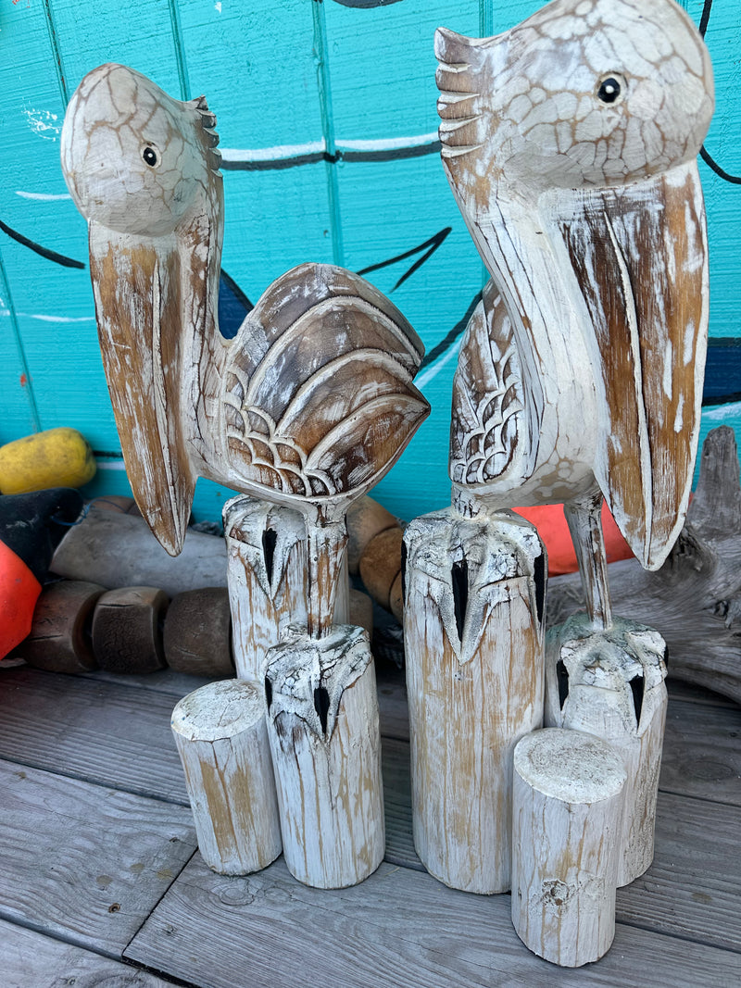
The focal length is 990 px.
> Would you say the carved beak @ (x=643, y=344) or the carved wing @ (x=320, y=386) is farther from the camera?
carved wing
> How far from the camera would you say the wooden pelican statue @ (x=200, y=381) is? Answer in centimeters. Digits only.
69.9
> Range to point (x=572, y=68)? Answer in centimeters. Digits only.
53.6
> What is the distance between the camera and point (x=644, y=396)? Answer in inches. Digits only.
23.0
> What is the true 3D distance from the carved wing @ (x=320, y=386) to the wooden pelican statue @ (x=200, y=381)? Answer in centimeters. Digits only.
9.1
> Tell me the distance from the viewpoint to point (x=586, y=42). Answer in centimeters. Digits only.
53.3
